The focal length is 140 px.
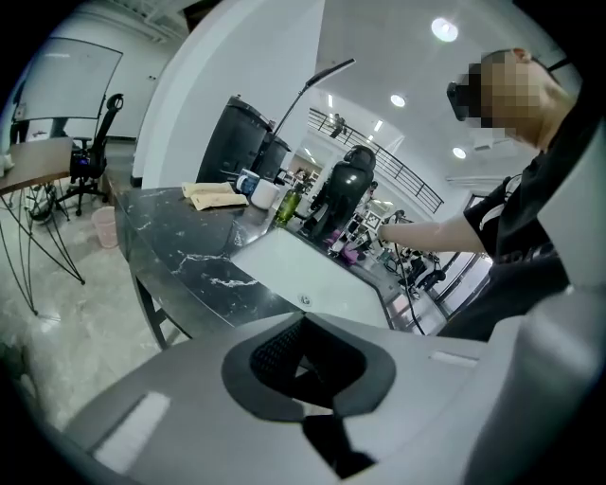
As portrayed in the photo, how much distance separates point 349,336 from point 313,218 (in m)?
1.14

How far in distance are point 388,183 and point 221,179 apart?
19.191ft

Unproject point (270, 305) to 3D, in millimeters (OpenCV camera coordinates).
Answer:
(-47, 96, 200)

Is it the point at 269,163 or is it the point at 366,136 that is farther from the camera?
the point at 366,136

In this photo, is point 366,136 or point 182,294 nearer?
point 182,294

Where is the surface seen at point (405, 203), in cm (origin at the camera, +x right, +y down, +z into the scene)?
(412.1, -152.8, 485.5)

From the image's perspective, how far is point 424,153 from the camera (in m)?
3.88

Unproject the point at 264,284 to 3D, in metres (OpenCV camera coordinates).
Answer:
(-0.065, 0.075, 0.239)

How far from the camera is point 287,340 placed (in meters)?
0.08

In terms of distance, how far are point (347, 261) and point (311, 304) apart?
0.35 metres

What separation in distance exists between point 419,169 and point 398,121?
79.02 inches

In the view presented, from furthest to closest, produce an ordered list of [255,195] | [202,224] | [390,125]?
[390,125], [255,195], [202,224]

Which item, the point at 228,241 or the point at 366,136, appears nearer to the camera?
the point at 228,241

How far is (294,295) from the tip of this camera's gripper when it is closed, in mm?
157

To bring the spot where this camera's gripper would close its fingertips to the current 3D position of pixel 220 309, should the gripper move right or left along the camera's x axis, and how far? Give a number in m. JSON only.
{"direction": "left", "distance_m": 0.109}

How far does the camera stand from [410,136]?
12.288 ft

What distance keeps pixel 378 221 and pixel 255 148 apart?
4.008ft

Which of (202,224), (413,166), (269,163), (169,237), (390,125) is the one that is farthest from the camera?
(413,166)

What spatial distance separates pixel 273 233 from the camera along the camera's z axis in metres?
0.43

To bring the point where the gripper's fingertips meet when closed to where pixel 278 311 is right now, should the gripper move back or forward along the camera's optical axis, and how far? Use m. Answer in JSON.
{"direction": "forward", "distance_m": 0.090}

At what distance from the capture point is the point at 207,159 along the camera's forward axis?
0.84m

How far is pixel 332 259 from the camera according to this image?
0.51 metres

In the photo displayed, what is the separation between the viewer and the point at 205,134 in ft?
1.83

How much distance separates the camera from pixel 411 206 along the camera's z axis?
15.794 feet

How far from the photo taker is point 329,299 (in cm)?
30.5

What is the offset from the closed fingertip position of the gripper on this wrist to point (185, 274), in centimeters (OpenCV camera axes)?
(-16.5, -0.9, 4.8)

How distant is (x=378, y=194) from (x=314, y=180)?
2569 mm
